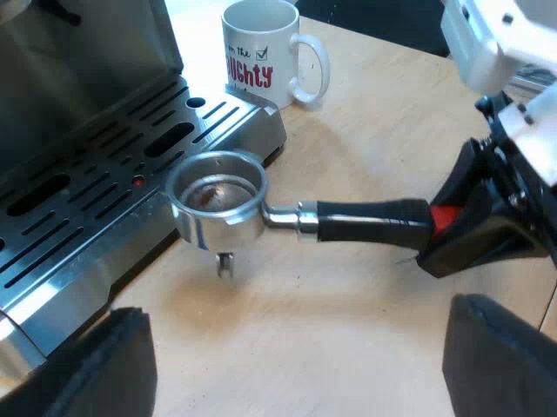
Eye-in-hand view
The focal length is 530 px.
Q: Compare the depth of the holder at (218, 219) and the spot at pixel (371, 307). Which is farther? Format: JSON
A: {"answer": "spot at pixel (371, 307)"}
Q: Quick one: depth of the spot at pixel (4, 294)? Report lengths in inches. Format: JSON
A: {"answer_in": 13.8}
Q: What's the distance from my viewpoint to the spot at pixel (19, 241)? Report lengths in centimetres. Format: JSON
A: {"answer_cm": 38.4}
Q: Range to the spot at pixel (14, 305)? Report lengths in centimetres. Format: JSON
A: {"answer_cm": 34.6}
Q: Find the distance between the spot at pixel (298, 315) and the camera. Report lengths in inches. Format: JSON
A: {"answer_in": 16.0}
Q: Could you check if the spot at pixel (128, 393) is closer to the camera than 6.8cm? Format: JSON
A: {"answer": false}
